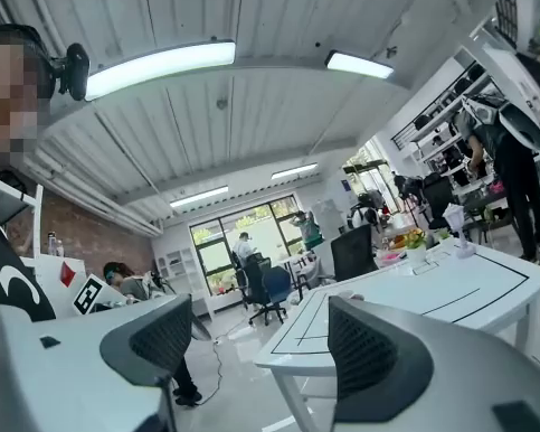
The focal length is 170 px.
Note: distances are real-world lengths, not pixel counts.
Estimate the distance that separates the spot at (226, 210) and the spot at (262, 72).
3.37m
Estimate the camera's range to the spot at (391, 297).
0.48m
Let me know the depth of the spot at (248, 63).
1.30m
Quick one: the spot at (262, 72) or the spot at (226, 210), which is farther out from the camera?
The spot at (226, 210)
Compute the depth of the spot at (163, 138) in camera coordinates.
1.88m
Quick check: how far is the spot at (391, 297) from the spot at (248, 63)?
2.02m
